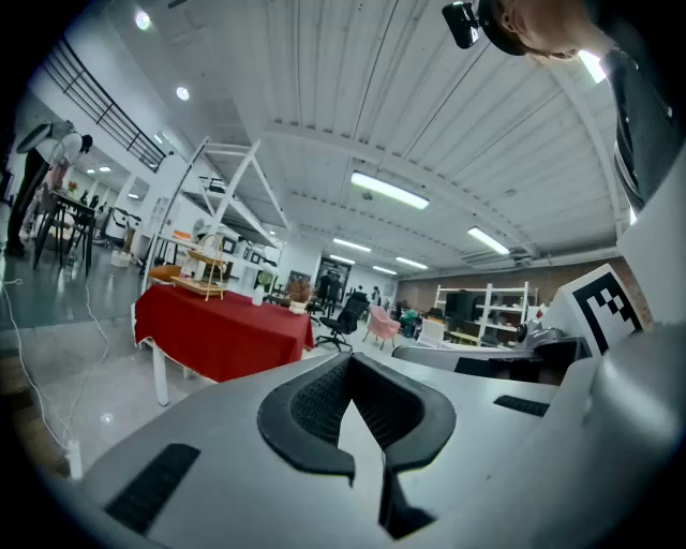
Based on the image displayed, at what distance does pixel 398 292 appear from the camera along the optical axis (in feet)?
18.889

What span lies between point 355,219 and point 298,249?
2096 millimetres

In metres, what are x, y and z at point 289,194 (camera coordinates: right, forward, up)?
(-1.331, 3.448, 1.842)

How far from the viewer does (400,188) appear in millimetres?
1990

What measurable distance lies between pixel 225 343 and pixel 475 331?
4.810m

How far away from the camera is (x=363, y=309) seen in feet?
9.003

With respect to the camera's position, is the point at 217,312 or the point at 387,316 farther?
the point at 387,316

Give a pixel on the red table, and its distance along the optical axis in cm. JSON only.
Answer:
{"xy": [221, 329], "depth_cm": 53.9}

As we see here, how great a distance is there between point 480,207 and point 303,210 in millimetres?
3947

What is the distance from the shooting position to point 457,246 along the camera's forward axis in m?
3.783

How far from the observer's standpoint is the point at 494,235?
2.474m

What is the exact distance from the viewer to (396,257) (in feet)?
16.566

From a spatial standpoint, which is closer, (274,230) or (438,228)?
(438,228)

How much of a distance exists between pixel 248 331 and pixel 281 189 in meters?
3.375

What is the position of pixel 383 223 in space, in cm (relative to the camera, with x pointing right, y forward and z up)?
(87.4, 377.3, 120.8)

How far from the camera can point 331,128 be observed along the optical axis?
1.612 metres

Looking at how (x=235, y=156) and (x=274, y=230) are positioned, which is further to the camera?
(x=274, y=230)

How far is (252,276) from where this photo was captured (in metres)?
2.755
